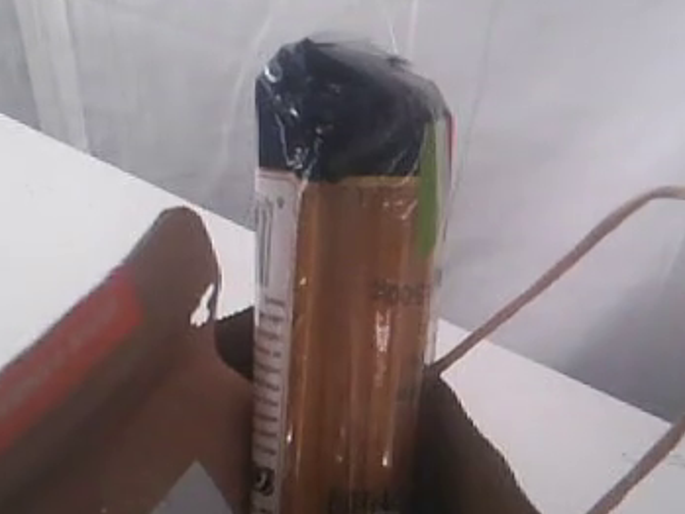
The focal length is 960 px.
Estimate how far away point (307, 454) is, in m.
0.257
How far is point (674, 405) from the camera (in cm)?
71.2
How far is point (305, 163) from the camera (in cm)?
22.9
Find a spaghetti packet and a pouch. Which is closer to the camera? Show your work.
Spaghetti packet: at (348, 401), depth ≈ 25.4 cm
Pouch: at (36, 481), depth ≈ 20.4 cm
Comparison: 20.4 < 25.4
Closer to the camera: pouch
